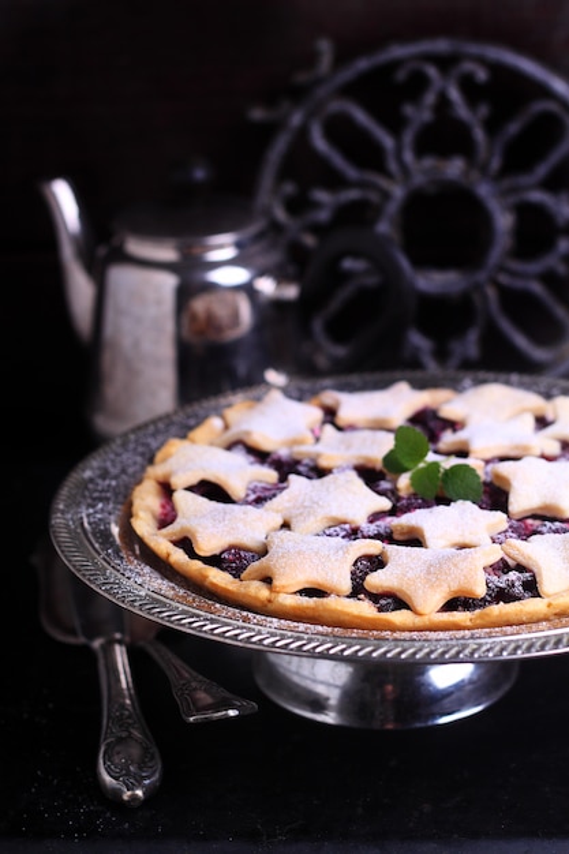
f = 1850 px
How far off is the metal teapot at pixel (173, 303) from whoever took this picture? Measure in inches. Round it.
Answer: 48
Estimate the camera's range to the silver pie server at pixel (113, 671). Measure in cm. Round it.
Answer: 97
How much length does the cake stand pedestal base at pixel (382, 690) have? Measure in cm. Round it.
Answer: 13
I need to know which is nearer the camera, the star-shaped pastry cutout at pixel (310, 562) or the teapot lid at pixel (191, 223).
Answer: star-shaped pastry cutout
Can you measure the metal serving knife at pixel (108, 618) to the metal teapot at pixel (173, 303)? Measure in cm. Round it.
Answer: 27
